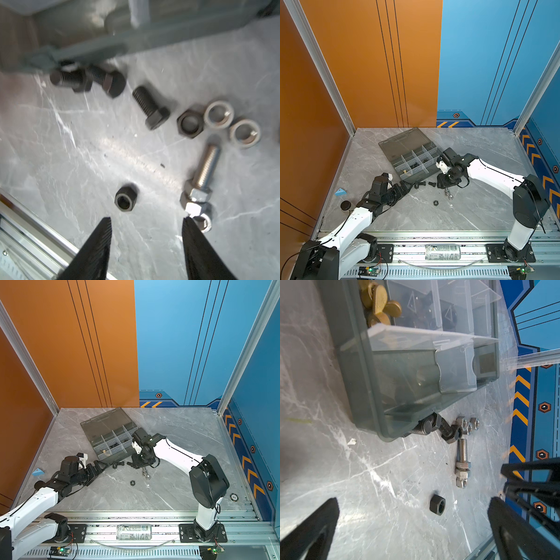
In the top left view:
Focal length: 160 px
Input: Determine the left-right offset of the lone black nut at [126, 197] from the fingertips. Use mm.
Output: Left by 22 mm.
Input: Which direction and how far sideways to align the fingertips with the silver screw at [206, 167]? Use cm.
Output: Right by 5.8 cm.
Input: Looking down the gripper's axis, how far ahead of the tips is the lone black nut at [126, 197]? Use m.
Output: 0.072 m.
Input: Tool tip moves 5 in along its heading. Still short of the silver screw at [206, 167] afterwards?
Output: No.
